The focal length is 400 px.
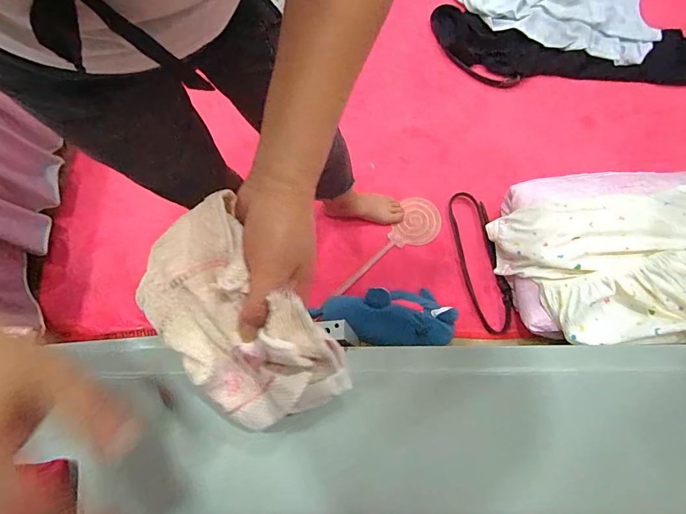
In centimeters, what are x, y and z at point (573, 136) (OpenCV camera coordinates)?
(76.1, -39.9, 126.2)

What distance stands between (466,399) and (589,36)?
147.5cm

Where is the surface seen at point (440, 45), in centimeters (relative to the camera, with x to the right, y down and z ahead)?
(33.4, -72.6, 131.6)

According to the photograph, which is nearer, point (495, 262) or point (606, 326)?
point (606, 326)

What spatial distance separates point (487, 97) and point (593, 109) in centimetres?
35.5

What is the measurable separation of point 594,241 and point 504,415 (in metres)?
0.67

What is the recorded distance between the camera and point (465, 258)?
1142 millimetres

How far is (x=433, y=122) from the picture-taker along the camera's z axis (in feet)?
4.24

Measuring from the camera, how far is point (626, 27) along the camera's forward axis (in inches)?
48.63

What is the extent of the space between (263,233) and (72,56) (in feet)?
0.70

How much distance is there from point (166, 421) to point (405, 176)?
3.324 ft

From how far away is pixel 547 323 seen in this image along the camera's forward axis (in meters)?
0.93

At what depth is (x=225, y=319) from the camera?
0.985 ft

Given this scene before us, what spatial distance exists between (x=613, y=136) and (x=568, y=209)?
0.55 meters

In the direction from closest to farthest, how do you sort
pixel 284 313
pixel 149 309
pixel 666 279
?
1. pixel 284 313
2. pixel 149 309
3. pixel 666 279

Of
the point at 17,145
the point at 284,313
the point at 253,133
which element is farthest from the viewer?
the point at 253,133

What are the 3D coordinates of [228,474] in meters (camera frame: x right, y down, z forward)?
(-0.099, 0.188, 0.359)

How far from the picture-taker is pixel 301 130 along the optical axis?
0.914ft

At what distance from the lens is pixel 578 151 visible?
4.069ft

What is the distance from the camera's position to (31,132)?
1.08 metres

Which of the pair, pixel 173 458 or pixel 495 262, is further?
pixel 495 262

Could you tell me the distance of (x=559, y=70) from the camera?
1.28 m

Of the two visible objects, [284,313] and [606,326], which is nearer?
[284,313]
